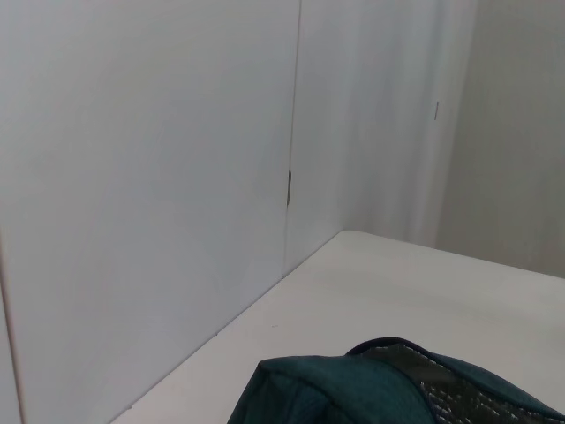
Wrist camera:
What's the distance to point column 170, row 287 from the camera position? Report lengths in millimeters. Format: JSON
Answer:
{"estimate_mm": 479}
Roughly how far is point column 274, row 261 from point column 170, row 287 in the actual scene? Report lengths in millimeters. Format: JSON
Answer:
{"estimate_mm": 206}
Is point column 249, row 352 more in the foreground than the white wall located at column 177, row 176? Format: JSON
Answer:
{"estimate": false}
Estimate how far from the lens point column 226, row 145 is. Report lengths in millimeters. Format: JSON
Answer:
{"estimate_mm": 502}
